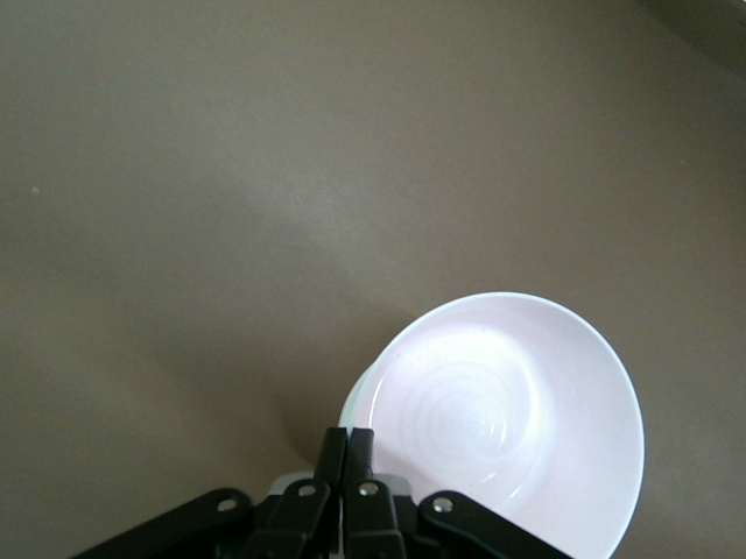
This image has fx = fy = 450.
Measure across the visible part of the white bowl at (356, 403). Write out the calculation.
Real size ≈ 10.5 cm
Opposite edges: (373, 362), (645, 459)
Apparent size = √((645 - 373)² + (459 - 362)²) = 289 px
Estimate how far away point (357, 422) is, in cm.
18.4
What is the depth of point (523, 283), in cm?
31.9
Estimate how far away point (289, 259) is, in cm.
29.9
